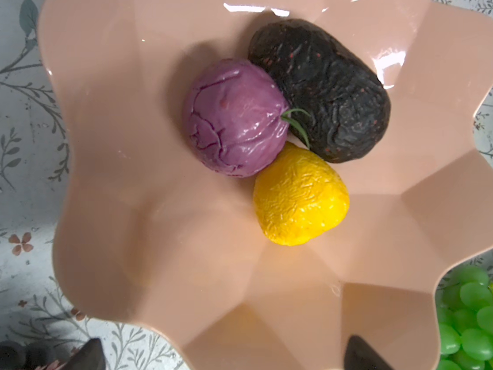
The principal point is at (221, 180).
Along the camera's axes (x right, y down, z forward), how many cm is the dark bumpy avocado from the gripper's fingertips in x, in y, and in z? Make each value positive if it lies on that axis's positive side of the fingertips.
(5.5, -9.9, 5.9)
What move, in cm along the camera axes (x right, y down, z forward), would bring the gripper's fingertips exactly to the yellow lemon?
(4.1, -4.5, 5.9)
